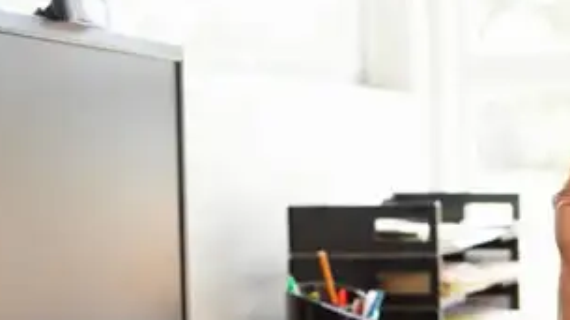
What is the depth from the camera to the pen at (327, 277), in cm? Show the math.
Edges: (320, 250), (335, 305)
True span parallel to the image plane ≈ 7.7 cm
Apparent span = √((335 - 320)² + (305 - 250)²) = 57 px
Focal length ≈ 1260 px
Distance = focal length · true span / apparent span = 1260 · 7.7 / 57 = 170.2 cm
